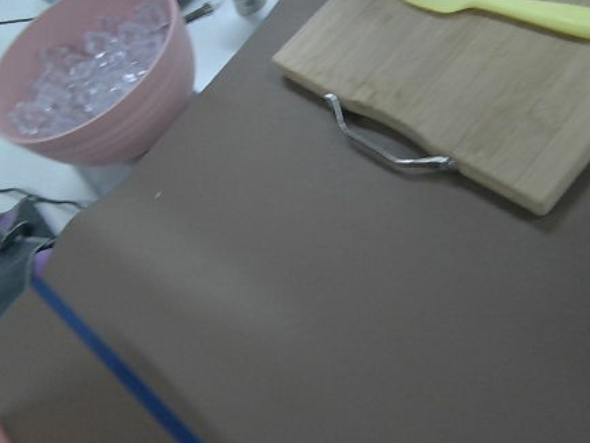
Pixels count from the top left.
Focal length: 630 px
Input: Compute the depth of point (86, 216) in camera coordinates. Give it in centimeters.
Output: Roughly 50.8 centimeters
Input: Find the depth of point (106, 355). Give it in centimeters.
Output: Roughly 42.8 centimeters
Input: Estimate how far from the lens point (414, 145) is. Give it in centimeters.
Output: Roughly 39.8 centimeters
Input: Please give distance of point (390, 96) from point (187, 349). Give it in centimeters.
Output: Roughly 20.7 centimeters
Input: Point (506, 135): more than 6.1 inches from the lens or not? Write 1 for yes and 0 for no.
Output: 1
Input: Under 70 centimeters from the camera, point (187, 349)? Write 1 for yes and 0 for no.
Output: 1
